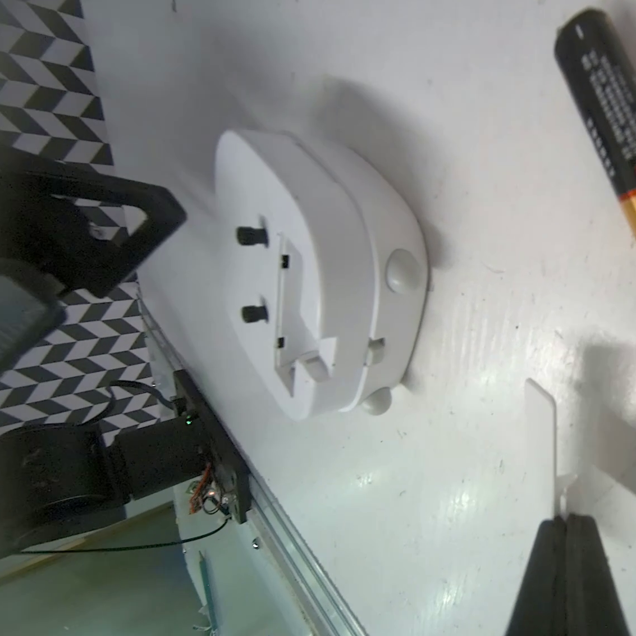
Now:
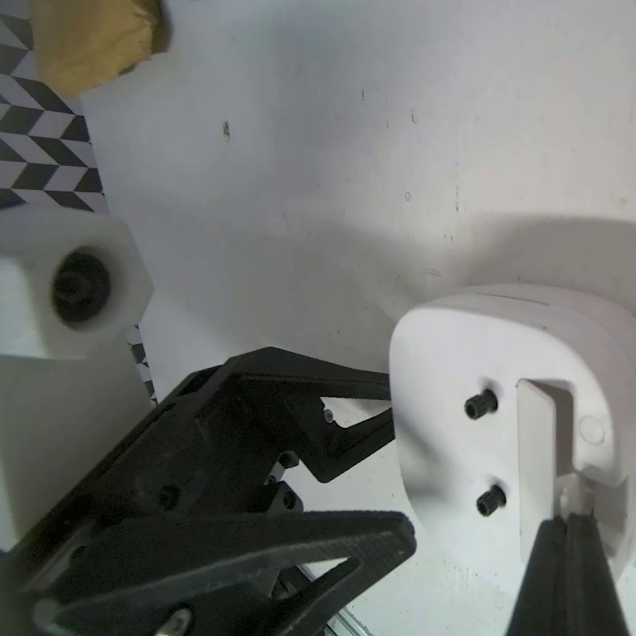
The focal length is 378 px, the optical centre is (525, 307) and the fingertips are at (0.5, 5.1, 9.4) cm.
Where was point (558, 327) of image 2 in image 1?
[297, 184]
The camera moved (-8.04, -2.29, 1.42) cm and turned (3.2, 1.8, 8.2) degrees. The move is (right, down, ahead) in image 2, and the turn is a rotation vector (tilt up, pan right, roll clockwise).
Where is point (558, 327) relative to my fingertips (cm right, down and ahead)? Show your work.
In image 1: (297, 184)
Lens distortion: small
Without the rotation = (297, 184) rotated by (-3.2, -1.8, -8.2) degrees = (270, 239)
Shift in x = 270 − 558 = -288 px
Pixels from centre = 270 − 525 = -255 px
Depth = (focal length × move right − pixels from centre × move ahead) / shift = (378 × (-8.04) − (-255) × 1.42) / (-288) = (-3039.12 − (-362.1)) / (-288) = -2677.02 / (-288) = 9.3 cm
Right of the camera = (x − centre x) × depth / focal length = (558 − 525) × 9.3 / 378 = 0.8 cm
Down from the camera = (y − centre y) × depth / focal length = (327 − 307) × 9.3 / 378 = 0.5 cm
From the fingertips = (right, down, depth) − fingertips = (0.8, 0.5, 9.3) − (0.5, 5.1, 9.4) = (0.3, -4.6, -0.1) cm
Would closing now pinch that exact spot? no
